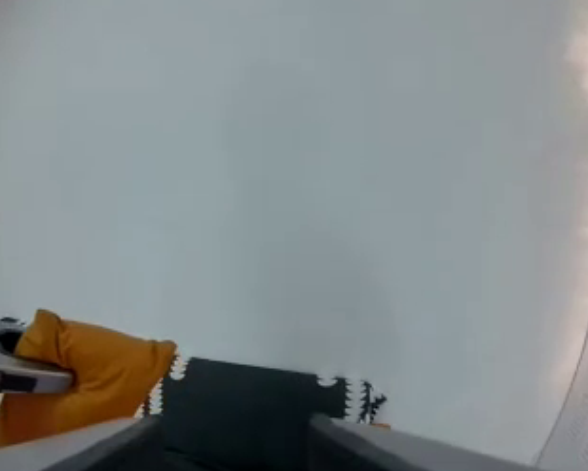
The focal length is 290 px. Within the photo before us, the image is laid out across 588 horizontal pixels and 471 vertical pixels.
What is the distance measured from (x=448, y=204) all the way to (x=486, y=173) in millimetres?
106

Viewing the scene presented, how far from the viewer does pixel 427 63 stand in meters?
0.574

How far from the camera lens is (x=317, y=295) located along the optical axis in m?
0.648

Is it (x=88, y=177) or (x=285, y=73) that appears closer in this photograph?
(x=285, y=73)

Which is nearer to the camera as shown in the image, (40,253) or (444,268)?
(444,268)

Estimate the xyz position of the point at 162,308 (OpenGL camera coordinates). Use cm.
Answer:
(-36.0, -19.7, -71.6)

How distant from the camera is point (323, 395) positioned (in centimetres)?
60.1

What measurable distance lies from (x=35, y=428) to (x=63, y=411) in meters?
0.042

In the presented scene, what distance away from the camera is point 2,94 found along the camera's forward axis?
783 mm

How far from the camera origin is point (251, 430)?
0.587m

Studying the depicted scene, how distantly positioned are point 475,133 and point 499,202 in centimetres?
14.8

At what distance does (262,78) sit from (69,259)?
0.799 m

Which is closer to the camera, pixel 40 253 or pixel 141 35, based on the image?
pixel 141 35

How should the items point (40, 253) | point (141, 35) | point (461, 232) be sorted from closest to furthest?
point (461, 232) → point (141, 35) → point (40, 253)

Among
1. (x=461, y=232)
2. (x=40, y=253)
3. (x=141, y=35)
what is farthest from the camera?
(x=40, y=253)

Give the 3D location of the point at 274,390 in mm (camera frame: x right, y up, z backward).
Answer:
(-38, -363, -618)

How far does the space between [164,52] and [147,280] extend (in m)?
0.620

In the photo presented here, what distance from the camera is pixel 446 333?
0.607 metres

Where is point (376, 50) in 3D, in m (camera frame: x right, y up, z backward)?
(0.186, 0.398, -0.588)

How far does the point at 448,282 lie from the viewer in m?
0.601

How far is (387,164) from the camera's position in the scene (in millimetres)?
606

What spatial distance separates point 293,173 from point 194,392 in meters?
0.586

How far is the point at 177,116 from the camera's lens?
669mm
